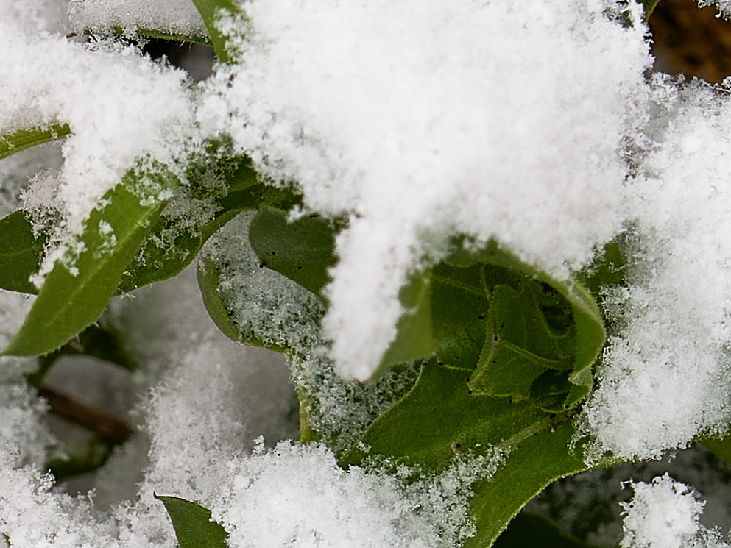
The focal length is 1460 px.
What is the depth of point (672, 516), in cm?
21.5
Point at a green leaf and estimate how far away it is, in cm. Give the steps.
Position in the image: (443, 424)
Edge pixels: (343, 454), (545, 414)
Span in pixels = sqrt((545 - 343)^2 + (454 - 414)^2) = 206 px
Actual span ≈ 3.2 cm
Depth = focal length * actual span / span in pixels = 1460 * 3.2 / 206 = 22.7 cm
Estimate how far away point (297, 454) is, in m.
0.24
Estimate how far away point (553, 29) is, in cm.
20.5
